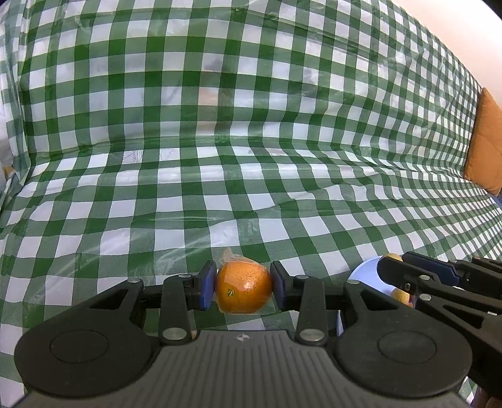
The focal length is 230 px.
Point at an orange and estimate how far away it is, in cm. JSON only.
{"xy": [243, 284], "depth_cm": 12.1}
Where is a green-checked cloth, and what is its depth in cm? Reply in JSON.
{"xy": [306, 135], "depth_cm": 43.6}
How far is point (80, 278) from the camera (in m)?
0.182
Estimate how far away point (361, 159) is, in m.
0.459
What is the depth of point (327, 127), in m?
0.434
